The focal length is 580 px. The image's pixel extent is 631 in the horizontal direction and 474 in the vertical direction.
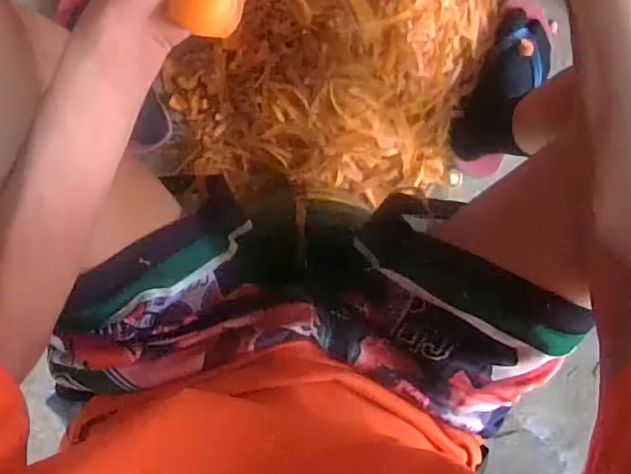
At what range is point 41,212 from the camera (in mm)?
316

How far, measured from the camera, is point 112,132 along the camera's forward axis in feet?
1.072

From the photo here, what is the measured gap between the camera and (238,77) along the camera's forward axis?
781 millimetres

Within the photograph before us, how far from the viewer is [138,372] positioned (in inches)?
16.60

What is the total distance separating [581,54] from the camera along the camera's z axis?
32.3 centimetres

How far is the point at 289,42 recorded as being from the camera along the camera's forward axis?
738 millimetres

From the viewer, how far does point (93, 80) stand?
0.976ft

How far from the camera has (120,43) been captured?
29.6cm

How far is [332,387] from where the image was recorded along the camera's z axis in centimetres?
41.0
